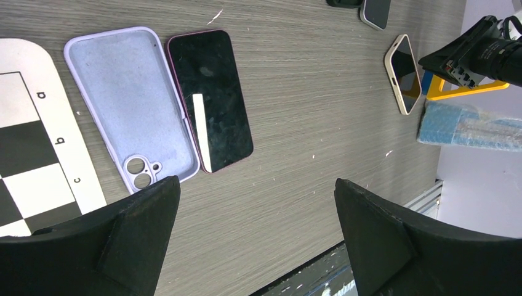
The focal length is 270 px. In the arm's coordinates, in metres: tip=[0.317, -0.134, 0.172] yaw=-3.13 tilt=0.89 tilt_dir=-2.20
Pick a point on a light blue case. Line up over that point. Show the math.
Light blue case: at (114, 58)
Going straight down, the gripper lands at: (167, 142)
Offset right in the image ≈ -0.041 m
Offset up in the image ≈ 0.077 m
Image right, in the arm's axes = (cos(yaw), sin(yaw)) = (cos(-3.13), sin(-3.13)) = (-1.000, -0.012)
Image up, in the arm's axes = (-sin(yaw), cos(yaw)) = (0.012, -1.000)
Move = offset right * image right + offset up * image up = -0.041 * (-1.000, -0.012) + 0.077 * (0.012, -1.000) = (0.042, -0.077) m
Target = tip + move = (0.317, -0.134) + (0.042, -0.077) = (0.359, -0.211) m
Length of the move = sqrt(0.042^2 + (-0.077)^2) = 0.088 m
Lined up already (within 0.02 m)? 0.088 >= 0.02, so no
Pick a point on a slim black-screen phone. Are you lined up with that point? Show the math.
Slim black-screen phone: at (200, 52)
Going straight down, the gripper lands at: (167, 142)
Offset right in the image ≈ 0.036 m
Offset up in the image ≈ 0.090 m
Image right, in the arm's axes = (cos(yaw), sin(yaw)) = (cos(-3.13), sin(-3.13)) = (-1.000, -0.012)
Image up, in the arm's axes = (-sin(yaw), cos(yaw)) = (0.012, -1.000)
Move = offset right * image right + offset up * image up = 0.036 * (-1.000, -0.012) + 0.090 * (0.012, -1.000) = (-0.035, -0.090) m
Target = tip + move = (0.317, -0.134) + (-0.035, -0.090) = (0.282, -0.224) m
Length of the move = sqrt((-0.035)^2 + (-0.090)^2) = 0.097 m
Lined up (within 0.02 m)? 0.097 >= 0.02, so no
